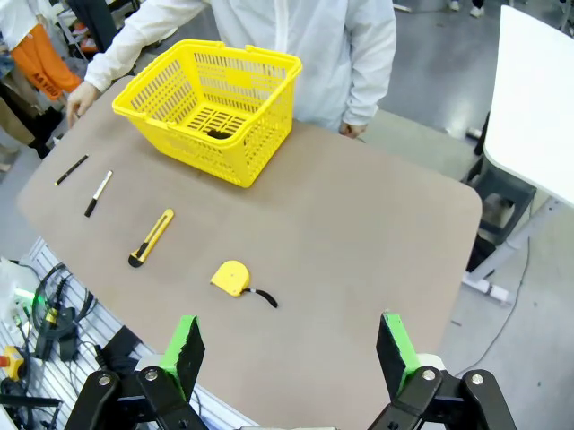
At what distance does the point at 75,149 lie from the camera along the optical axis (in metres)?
0.84

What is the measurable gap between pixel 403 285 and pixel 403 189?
20.2 cm

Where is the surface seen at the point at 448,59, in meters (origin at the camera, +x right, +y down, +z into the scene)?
(1.299, -1.319, 2.182)

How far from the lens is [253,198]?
66.5cm

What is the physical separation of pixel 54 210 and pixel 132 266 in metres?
0.36

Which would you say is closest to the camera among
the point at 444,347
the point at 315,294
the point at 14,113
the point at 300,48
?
the point at 315,294

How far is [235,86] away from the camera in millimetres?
717

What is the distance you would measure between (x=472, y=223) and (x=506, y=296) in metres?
1.07

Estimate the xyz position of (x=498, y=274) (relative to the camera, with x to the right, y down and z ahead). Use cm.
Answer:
(105.6, 25.9, 139.1)

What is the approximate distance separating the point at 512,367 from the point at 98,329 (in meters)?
1.67

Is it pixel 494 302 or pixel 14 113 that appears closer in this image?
pixel 494 302

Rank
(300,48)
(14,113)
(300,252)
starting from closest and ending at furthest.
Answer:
(300,252)
(300,48)
(14,113)

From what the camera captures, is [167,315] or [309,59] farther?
[309,59]

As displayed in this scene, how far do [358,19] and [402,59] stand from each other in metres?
1.97

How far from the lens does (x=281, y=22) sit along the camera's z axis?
59.6cm

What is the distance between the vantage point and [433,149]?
1792 mm

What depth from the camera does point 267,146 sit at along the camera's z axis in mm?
646

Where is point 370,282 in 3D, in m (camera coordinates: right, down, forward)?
(0.146, 0.105, 0.556)

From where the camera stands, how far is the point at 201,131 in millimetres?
771

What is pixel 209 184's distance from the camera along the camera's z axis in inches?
27.40

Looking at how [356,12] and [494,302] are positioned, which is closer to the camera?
[356,12]

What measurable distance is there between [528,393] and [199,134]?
5.613 feet

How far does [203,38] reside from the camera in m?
2.62
